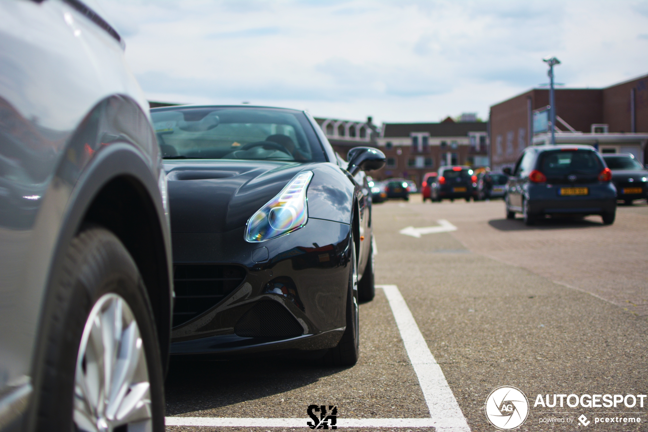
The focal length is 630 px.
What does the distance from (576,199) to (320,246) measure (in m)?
10.4

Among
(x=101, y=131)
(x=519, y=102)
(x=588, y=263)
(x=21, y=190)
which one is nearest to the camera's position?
(x=21, y=190)

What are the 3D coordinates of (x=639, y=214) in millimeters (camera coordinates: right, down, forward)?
(7144, -40, 14242)

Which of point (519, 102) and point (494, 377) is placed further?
point (519, 102)

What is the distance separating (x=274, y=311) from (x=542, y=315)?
2.57m

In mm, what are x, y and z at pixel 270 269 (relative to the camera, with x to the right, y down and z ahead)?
(-240, 241, 2832)

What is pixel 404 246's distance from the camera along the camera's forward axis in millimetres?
10180

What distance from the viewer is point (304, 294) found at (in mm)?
2904

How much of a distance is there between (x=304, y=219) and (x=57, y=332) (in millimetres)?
1895

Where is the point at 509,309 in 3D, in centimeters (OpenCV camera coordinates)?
(145, 73, 491)

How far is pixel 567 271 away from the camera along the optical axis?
6.98 meters

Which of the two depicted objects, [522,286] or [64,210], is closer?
[64,210]

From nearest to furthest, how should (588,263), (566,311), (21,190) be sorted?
(21,190), (566,311), (588,263)

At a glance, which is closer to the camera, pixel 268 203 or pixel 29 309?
pixel 29 309

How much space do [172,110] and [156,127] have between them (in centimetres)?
24

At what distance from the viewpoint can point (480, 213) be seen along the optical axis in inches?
677

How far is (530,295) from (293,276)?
3.29 metres

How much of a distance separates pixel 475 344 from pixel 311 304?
141 centimetres

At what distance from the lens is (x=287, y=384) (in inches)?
123

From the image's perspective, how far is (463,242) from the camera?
10.6 metres

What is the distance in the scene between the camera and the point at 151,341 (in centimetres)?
166

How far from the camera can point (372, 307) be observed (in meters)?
5.14

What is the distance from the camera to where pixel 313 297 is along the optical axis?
2.94 metres
